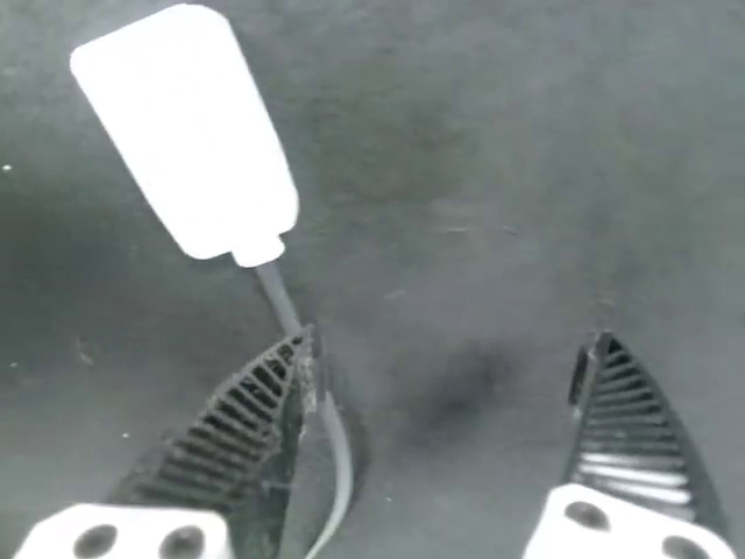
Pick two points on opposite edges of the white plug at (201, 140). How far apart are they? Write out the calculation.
True size ≈ 3.9 cm
Edge pixels: (131, 172), (267, 112)
Apparent size = √((267 − 131)² + (172 − 112)²) = 149 px
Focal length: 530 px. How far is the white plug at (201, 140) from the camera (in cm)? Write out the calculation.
Distance = focal length × true size ÷ apparent size = 530 × 3.9 ÷ 149 = 13.9 cm
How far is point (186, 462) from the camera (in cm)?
8.6
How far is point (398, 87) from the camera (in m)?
0.132
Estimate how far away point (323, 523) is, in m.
0.189
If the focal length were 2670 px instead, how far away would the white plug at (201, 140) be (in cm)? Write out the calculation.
Distance = focal length × true size ÷ apparent size = 2670 × 3.9 ÷ 149 = 69.9 cm
